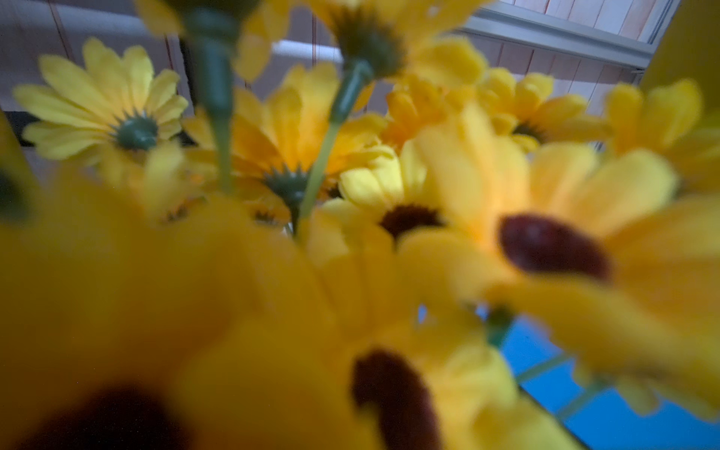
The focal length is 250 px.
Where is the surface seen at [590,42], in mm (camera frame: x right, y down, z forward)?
(369, -274, 393)

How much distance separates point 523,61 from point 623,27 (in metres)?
0.21

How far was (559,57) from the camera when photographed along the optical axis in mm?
405

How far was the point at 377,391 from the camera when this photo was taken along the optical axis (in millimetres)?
65

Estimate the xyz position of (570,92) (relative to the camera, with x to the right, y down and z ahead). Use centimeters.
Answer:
(38.3, -23.0, 44.6)

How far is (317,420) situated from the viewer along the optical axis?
4.9cm

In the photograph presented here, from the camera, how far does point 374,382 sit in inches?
2.61

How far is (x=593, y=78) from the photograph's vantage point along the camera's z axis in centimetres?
45.4

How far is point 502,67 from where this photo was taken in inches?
14.77

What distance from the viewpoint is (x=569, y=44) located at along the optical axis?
37.8cm

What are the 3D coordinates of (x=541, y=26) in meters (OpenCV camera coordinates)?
(0.259, -0.264, 0.347)

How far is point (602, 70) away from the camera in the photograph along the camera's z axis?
45.2cm

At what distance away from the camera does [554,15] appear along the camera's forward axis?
37.5 centimetres
